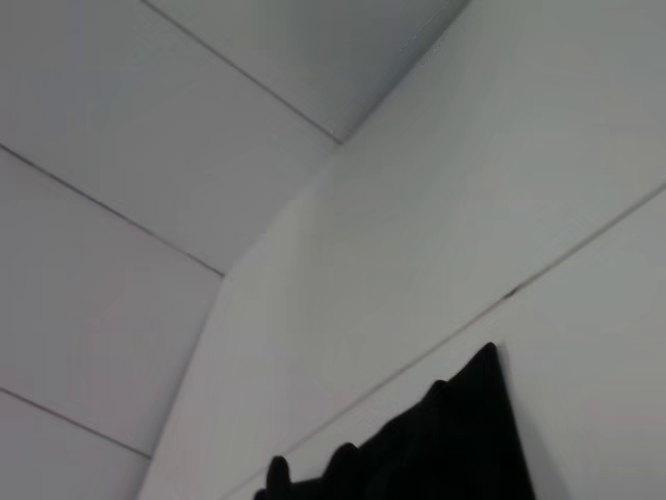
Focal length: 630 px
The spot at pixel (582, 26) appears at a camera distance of 560 mm.
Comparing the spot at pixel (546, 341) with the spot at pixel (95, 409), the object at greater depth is the spot at pixel (95, 409).
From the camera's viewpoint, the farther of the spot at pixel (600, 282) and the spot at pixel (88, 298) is the spot at pixel (88, 298).
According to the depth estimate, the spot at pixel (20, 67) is 981 mm from the camera.
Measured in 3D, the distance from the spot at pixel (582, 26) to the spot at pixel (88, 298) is 854 mm.
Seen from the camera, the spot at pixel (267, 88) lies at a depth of 997 mm.
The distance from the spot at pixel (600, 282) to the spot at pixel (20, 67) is 941 mm.
